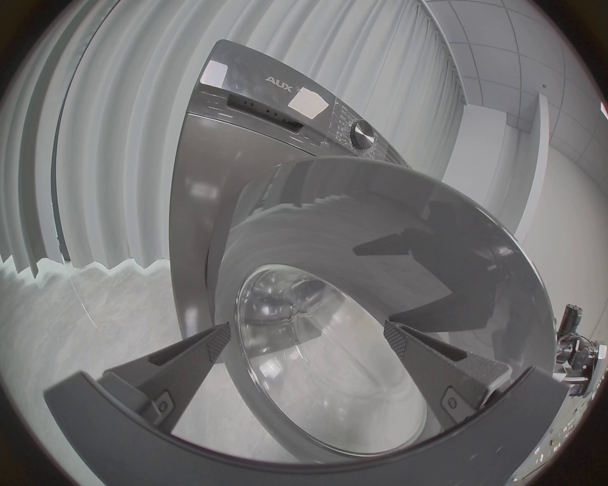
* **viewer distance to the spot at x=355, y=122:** 27.3 cm
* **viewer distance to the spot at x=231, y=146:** 21.0 cm
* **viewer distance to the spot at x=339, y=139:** 27.5 cm
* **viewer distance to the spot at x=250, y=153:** 22.9 cm
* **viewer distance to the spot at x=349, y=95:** 75.2 cm
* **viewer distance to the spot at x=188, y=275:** 27.5 cm
